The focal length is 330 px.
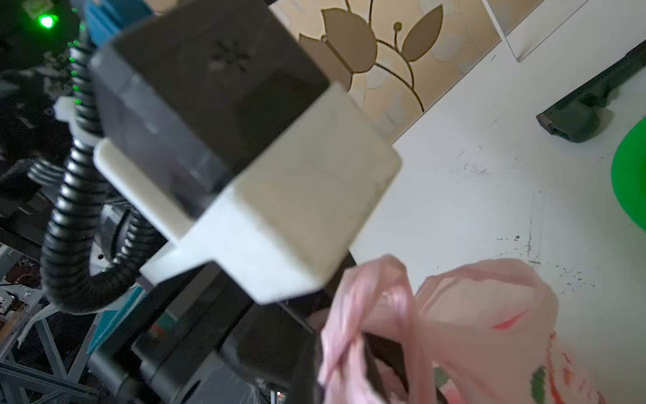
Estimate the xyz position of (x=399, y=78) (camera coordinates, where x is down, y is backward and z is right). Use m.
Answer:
(-0.237, -0.651, 0.157)

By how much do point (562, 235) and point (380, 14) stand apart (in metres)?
0.452

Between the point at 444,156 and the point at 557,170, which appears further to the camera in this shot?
the point at 444,156

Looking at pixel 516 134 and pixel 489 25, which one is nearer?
pixel 516 134

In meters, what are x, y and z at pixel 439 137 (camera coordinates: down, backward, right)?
(-0.104, -0.555, 0.200)

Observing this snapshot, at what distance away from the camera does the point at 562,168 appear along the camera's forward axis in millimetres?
378

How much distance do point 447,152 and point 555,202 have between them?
18.3cm

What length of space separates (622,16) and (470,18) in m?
0.249

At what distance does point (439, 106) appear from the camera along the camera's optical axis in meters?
0.597

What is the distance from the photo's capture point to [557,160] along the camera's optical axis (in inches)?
15.17

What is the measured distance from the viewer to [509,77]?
51.0 centimetres

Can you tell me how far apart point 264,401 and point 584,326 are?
0.422m

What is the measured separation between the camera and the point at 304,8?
1.823 ft

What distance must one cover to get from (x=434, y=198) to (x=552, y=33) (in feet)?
1.034

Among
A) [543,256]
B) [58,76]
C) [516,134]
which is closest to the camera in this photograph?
[58,76]

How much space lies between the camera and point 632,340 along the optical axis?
10.66 inches

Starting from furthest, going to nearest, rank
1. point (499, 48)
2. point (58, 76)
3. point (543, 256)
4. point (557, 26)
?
point (499, 48) → point (557, 26) → point (543, 256) → point (58, 76)

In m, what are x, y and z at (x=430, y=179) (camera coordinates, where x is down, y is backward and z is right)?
(-0.035, -0.522, 0.171)

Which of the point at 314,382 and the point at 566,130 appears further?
the point at 566,130

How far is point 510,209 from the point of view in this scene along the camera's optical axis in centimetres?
39.9

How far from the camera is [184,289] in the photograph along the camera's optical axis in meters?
0.116

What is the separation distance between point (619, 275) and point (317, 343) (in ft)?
1.098

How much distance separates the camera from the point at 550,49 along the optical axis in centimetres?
47.7
